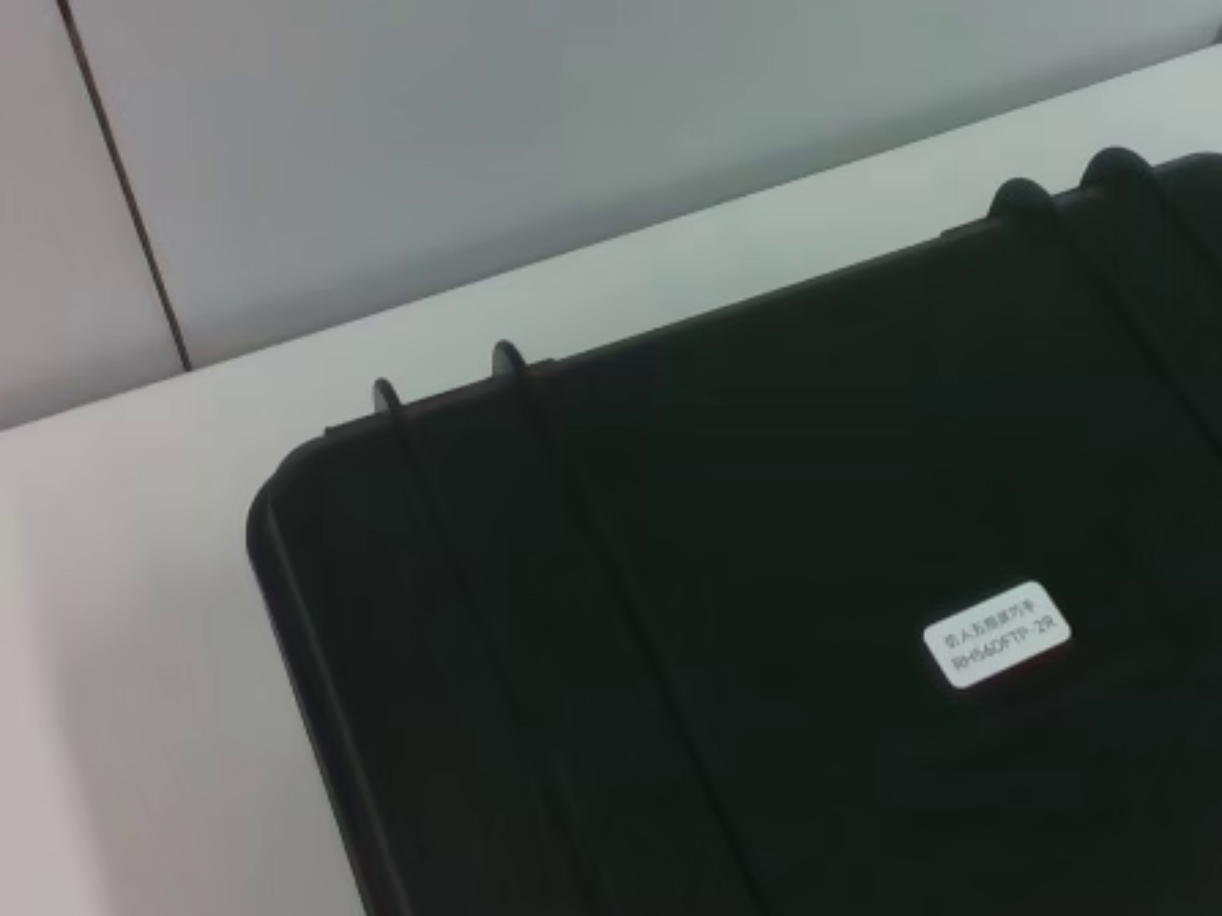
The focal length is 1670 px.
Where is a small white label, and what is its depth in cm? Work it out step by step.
Location: (1015, 627)
Opposite edges: (937, 661), (1054, 608)
Apparent span = √((1054 − 937)² + (661 − 608)²) = 128 px
True span ≈ 2.7 cm
Distance = focal length × true span ÷ apparent span = 1670 × 2.7 ÷ 128 = 35.2 cm
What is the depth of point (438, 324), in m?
0.532
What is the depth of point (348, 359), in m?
0.518
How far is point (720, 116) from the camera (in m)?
0.552
